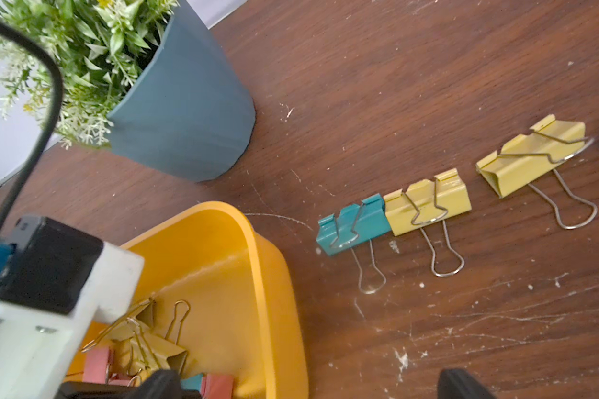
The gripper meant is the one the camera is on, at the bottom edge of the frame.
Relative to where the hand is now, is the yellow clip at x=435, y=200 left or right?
right
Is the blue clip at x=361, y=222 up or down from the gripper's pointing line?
down
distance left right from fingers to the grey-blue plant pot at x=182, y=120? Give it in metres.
left by 0.089 m
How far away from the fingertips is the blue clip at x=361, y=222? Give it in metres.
0.143 m
